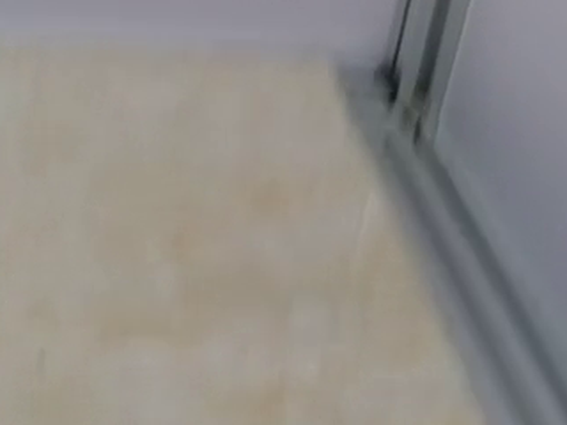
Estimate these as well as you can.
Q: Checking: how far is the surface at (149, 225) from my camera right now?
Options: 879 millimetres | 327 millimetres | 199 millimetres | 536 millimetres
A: 327 millimetres
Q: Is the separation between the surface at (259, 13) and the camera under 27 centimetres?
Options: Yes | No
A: No
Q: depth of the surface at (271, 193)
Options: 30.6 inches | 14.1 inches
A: 14.1 inches
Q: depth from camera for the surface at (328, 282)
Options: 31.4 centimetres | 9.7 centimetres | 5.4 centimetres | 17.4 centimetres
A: 31.4 centimetres
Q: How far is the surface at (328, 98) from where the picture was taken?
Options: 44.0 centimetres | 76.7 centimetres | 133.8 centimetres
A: 44.0 centimetres
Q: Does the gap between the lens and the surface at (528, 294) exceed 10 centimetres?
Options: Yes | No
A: Yes
